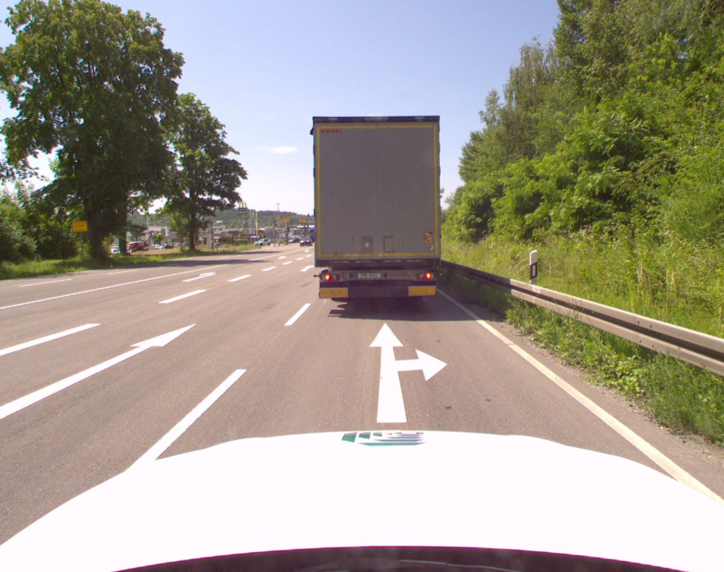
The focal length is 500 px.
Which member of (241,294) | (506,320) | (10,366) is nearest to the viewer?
(10,366)

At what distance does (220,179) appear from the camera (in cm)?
5578

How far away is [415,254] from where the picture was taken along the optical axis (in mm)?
10136

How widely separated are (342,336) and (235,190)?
54.8 metres

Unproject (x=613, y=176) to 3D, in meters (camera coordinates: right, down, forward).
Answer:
(7.65, -3.31, 14.87)

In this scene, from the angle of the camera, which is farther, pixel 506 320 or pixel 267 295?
pixel 267 295

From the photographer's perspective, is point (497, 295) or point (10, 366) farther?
point (497, 295)

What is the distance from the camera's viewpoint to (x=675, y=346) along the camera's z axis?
14.6 feet

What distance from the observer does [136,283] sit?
18059 mm

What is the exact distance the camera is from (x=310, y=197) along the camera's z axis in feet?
33.1

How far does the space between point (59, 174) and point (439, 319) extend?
35269mm

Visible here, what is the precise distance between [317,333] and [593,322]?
4.26 metres

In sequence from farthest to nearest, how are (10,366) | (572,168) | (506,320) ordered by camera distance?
(572,168)
(506,320)
(10,366)

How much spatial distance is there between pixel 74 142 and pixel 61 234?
43.8 feet

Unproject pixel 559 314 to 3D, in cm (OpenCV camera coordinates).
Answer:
(304, 42, 776)

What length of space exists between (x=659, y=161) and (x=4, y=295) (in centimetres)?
1917

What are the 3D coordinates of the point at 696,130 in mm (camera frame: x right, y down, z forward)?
(10052, -4614, 14543)

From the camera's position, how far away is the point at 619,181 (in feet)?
46.0

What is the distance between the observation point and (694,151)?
13789 mm

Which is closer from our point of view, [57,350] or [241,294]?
[57,350]

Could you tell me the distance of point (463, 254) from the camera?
2908cm

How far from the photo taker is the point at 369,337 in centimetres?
807

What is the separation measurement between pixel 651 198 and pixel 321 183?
1038 centimetres
